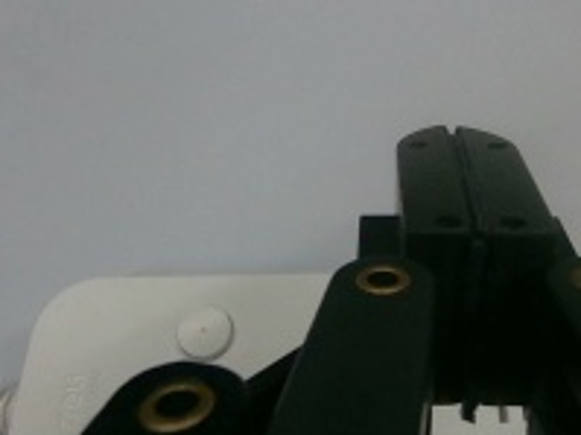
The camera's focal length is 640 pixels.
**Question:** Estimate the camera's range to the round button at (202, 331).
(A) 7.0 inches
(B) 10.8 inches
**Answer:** (A) 7.0 inches

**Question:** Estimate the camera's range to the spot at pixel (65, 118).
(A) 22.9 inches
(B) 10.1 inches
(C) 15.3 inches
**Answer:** (B) 10.1 inches

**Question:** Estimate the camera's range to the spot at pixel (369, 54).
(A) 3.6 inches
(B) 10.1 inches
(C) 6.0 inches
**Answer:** (B) 10.1 inches

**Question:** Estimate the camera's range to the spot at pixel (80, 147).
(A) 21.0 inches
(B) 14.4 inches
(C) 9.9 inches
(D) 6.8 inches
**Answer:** (C) 9.9 inches

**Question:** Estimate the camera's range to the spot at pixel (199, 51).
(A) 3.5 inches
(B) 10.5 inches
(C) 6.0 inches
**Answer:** (B) 10.5 inches

